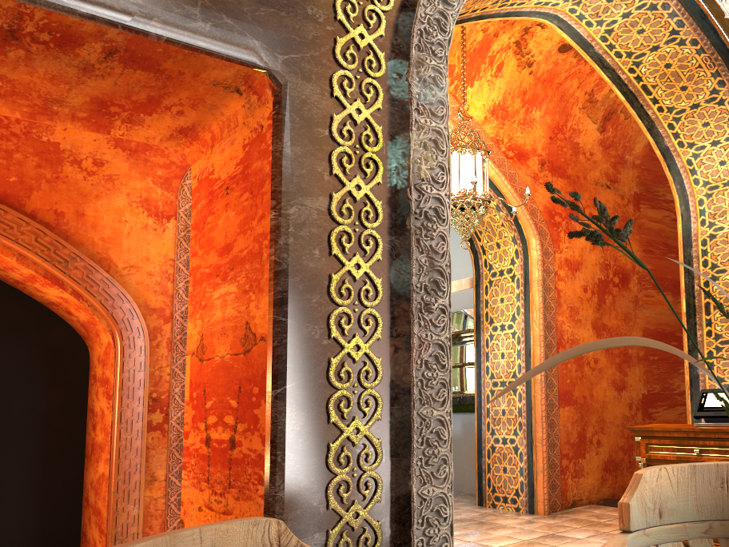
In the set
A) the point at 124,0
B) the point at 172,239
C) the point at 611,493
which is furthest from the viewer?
the point at 611,493

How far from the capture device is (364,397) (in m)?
2.92

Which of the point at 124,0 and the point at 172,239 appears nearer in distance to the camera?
the point at 124,0

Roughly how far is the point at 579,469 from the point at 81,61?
22.1ft

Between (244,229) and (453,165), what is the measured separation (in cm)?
338

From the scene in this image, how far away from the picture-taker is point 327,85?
306cm

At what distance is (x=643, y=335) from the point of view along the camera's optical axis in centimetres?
865

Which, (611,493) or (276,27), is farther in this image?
(611,493)

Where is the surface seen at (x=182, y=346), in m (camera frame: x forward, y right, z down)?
(5.81, -1.38, 0.59)

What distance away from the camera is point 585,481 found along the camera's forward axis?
7.74 m

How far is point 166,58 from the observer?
9.52ft

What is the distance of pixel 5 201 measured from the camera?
545 cm

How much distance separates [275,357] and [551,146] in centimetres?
630

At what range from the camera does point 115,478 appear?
5.43m

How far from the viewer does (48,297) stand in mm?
5885

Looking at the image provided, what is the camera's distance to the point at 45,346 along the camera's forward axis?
6.17 meters

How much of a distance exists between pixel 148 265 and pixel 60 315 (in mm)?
937

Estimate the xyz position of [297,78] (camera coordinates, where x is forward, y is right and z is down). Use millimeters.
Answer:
(3001, -272, -798)

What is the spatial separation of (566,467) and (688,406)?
224 cm

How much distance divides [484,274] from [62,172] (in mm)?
4742

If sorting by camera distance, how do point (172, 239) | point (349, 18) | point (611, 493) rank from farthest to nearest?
point (611, 493)
point (172, 239)
point (349, 18)

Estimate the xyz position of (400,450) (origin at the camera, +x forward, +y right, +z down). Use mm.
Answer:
(2957, 162, 766)

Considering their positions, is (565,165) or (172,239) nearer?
(172,239)
